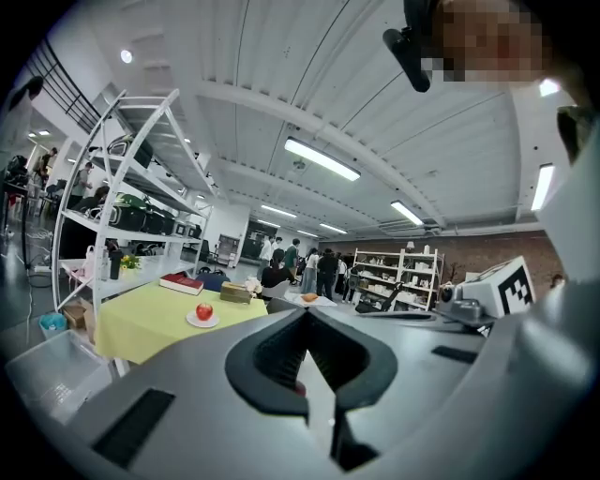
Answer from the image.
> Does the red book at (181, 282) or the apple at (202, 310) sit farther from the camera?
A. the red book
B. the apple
A
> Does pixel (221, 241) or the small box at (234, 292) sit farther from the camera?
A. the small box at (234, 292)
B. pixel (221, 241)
B
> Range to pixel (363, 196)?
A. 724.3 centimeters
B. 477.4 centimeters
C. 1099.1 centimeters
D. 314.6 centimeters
D
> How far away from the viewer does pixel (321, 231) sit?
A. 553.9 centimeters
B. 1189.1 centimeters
A
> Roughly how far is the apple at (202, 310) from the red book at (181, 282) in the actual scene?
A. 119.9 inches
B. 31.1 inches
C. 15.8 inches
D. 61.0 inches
C
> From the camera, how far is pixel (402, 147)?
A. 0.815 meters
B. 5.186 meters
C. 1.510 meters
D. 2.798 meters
C
